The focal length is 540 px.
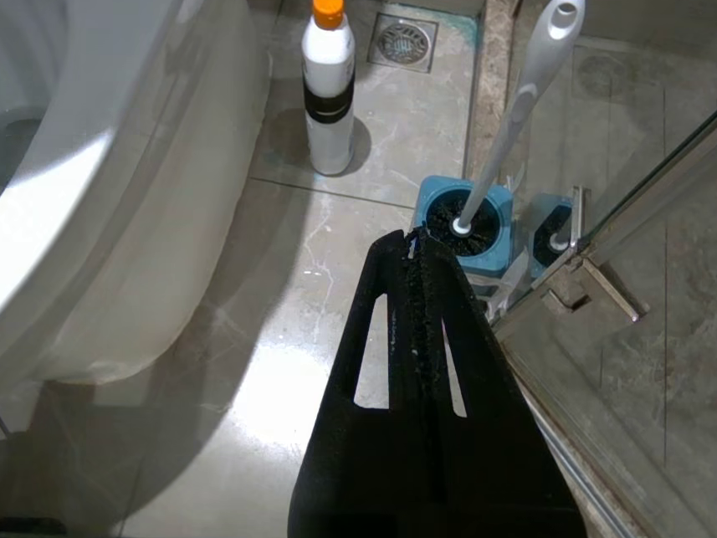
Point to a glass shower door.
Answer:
[696, 141]

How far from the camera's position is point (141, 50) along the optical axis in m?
0.356

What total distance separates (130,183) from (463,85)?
61.2cm

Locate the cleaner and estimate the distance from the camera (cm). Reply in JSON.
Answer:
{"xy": [328, 82], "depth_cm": 59.6}

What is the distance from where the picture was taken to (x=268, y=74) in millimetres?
820

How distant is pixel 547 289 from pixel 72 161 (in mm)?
366

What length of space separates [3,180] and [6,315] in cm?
29.5

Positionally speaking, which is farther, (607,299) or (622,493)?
(622,493)

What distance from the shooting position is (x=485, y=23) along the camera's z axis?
2.727 feet

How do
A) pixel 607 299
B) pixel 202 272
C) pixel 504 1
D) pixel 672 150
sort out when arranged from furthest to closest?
pixel 504 1 → pixel 202 272 → pixel 607 299 → pixel 672 150

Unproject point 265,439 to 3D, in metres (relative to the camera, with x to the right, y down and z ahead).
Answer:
(-0.114, 0.209, 0.657)

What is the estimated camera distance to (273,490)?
0.640 m

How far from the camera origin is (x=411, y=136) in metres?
0.808

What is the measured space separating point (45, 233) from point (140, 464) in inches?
16.67

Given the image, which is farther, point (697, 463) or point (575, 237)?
point (697, 463)

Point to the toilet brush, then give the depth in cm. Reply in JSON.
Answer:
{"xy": [530, 82], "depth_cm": 37.8}

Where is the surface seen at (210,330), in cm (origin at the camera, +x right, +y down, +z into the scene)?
(-19.1, 7.9, 69.5)

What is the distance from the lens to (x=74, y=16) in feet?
1.179

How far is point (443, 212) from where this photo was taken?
594 millimetres

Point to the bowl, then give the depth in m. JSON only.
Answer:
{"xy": [70, 182], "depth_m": 0.322}

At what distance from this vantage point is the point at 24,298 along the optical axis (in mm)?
309
